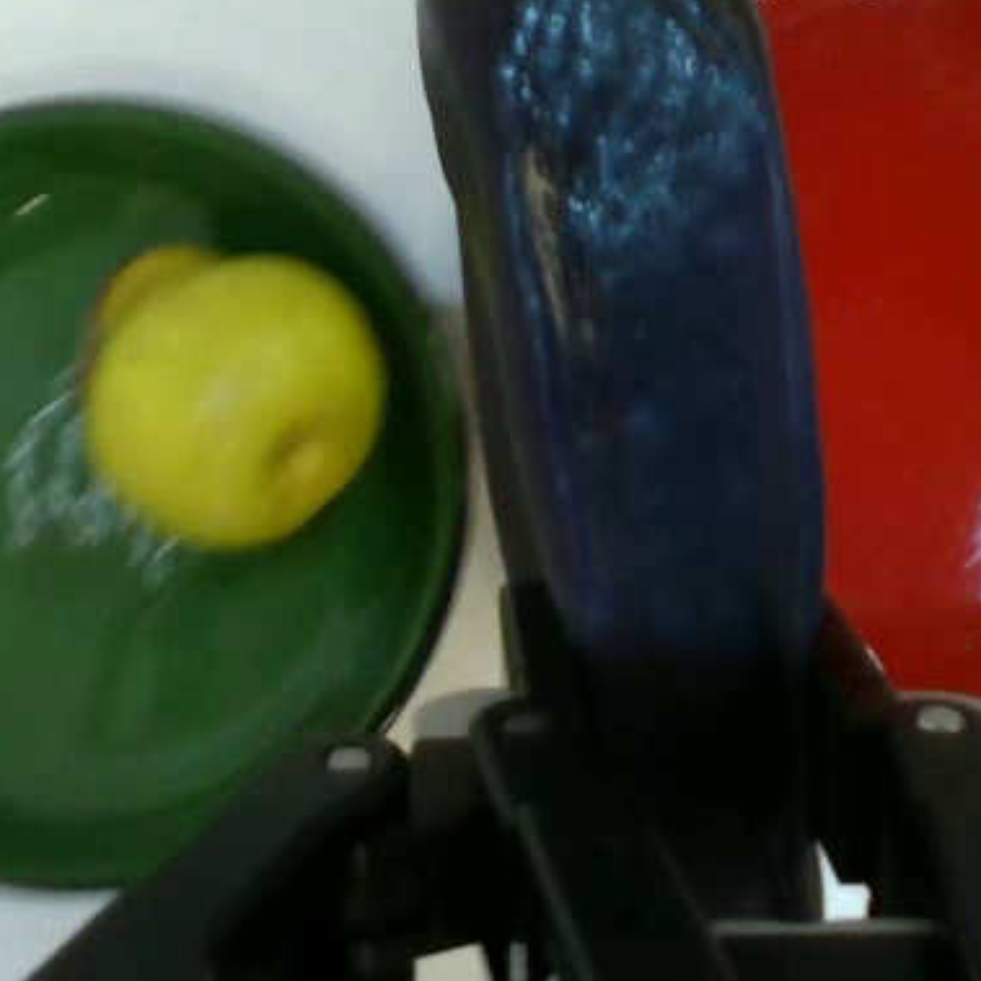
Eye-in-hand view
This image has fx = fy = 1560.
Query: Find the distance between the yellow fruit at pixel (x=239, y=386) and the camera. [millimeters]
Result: In this image, the depth of the yellow fruit at pixel (x=239, y=386) is roughly 391 millimetres.
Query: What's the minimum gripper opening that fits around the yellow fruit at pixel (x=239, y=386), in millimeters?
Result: A gripper closing on the yellow fruit at pixel (x=239, y=386) needs an opening of about 71 millimetres.
